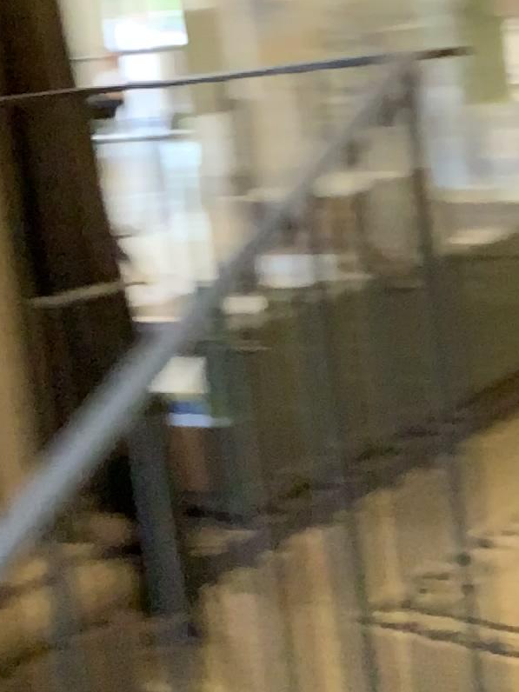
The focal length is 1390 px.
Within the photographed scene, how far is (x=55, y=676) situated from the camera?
2184mm

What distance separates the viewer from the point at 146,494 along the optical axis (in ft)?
5.03

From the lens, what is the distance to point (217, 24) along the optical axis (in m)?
2.95

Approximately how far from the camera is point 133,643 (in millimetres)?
2331

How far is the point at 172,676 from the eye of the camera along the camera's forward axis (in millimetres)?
2060

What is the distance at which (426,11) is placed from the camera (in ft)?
12.0

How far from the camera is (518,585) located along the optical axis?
101 inches
